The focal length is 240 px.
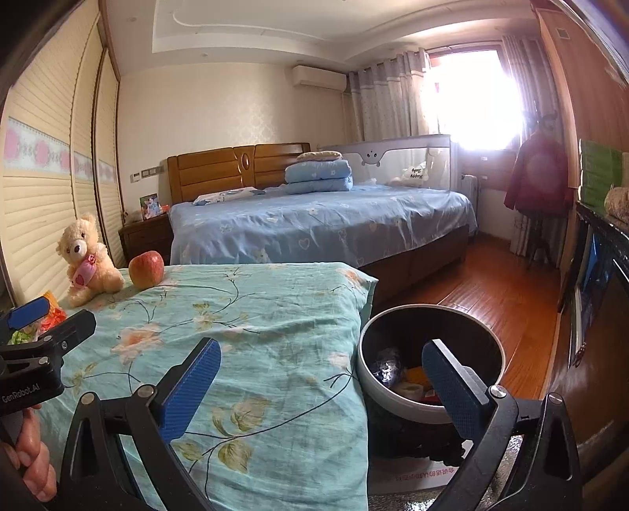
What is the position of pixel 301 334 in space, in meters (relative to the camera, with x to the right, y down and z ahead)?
(-0.022, 0.078, 0.287)

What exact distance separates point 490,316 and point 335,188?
141.7 cm

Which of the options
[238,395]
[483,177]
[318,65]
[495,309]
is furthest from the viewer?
[318,65]

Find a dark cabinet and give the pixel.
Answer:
(601, 275)

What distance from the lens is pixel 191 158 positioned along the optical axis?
208.7cm

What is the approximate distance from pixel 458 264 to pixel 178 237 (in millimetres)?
1730

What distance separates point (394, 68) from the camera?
6.893 ft

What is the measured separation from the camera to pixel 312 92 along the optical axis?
2674 millimetres

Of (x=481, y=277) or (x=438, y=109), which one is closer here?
(x=481, y=277)

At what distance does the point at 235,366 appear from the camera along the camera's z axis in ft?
0.788

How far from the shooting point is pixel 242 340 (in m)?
0.278

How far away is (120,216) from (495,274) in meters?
3.295

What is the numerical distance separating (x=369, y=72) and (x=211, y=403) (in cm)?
369.9

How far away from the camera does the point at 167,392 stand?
63 millimetres

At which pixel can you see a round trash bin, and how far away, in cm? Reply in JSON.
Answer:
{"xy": [406, 337], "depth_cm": 35.9}

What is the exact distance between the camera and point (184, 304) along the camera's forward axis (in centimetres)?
37.6

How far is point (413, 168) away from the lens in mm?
1808

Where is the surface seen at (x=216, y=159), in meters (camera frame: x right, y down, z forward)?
(-1.109, -1.187, 2.245)

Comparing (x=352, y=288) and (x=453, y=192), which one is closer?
(x=352, y=288)
